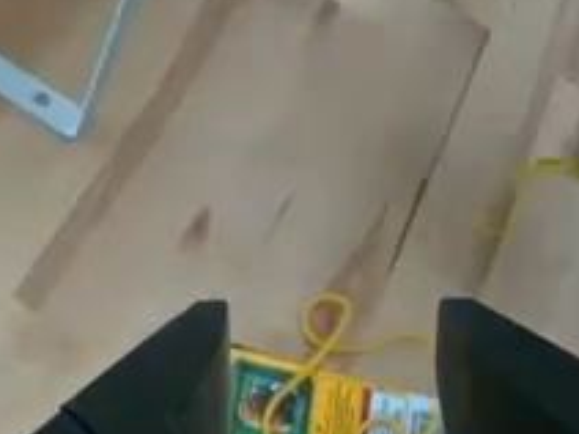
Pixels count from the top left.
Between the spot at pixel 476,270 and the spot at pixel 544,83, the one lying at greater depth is the spot at pixel 544,83.
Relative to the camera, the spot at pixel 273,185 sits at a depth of 39.7 centimetres.
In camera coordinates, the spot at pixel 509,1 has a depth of 50.4 centimetres.
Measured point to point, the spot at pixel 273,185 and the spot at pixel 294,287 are 4.8 centimetres apart.
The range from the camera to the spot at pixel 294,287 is 38.0 centimetres.
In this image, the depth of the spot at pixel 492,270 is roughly 42.1 centimetres.
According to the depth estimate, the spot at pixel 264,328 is 36.7 centimetres from the camera.
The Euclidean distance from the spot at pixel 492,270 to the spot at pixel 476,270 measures 0.9 centimetres.
